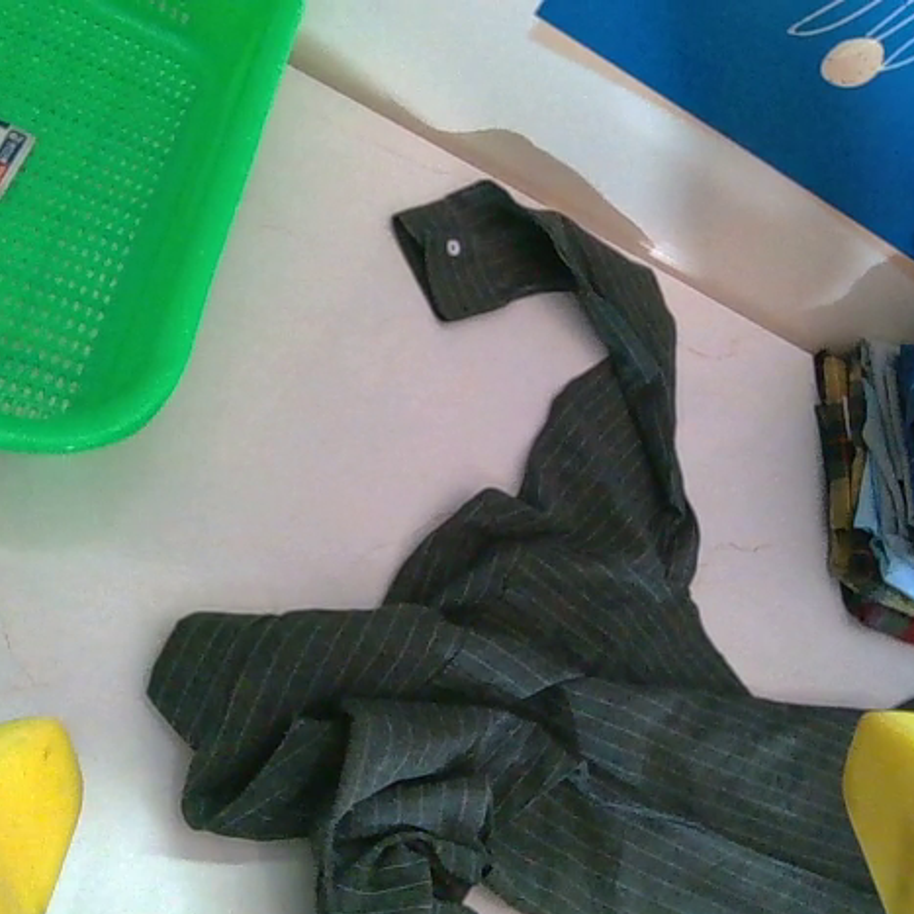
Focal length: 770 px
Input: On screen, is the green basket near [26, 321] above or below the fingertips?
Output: above
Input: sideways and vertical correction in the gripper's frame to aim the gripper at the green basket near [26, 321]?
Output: 23 cm to the left; 4 cm down
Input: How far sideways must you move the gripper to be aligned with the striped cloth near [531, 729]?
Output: 5 cm to the right
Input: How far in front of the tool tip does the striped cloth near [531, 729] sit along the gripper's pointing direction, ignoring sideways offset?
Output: about 27 cm
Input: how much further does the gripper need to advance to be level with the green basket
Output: about 34 cm
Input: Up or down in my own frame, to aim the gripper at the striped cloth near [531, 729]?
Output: down
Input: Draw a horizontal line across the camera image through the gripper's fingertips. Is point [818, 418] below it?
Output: no
